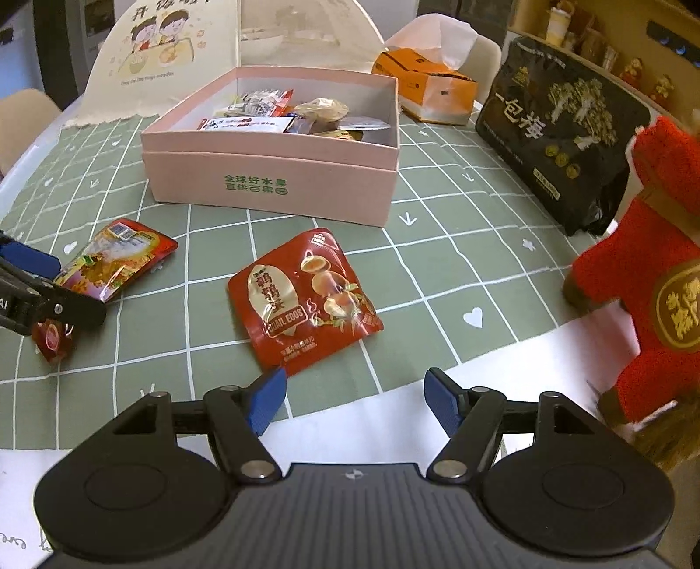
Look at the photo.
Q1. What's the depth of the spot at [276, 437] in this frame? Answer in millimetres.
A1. Approximately 143 millimetres.

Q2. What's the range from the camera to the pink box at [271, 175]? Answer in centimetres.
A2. It's about 21.1 centimetres away.

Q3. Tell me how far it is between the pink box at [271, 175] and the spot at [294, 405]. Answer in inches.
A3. Straight line: 6.0 inches.

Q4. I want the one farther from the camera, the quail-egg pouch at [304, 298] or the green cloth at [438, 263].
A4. My answer is the green cloth.

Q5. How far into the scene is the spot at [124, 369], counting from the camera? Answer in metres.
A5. Estimated at 0.150 metres.

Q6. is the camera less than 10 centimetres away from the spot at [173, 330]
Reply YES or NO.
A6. NO.

